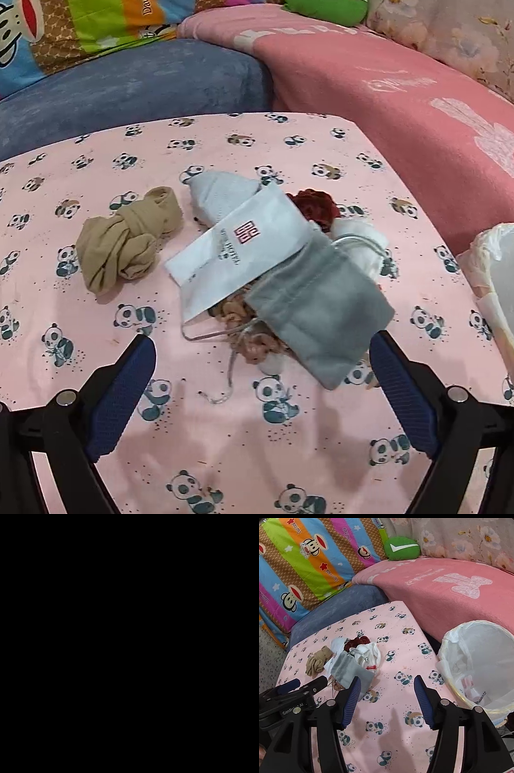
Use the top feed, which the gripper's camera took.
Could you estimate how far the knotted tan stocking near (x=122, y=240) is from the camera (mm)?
208 mm
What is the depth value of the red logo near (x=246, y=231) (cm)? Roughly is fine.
21 cm
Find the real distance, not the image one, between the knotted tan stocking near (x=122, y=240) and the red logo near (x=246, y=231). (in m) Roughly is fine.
0.10 m
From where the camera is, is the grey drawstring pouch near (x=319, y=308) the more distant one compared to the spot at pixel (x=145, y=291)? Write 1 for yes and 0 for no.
0
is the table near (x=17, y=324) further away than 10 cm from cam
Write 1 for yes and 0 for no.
1
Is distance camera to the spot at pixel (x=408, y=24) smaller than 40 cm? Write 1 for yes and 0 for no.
0
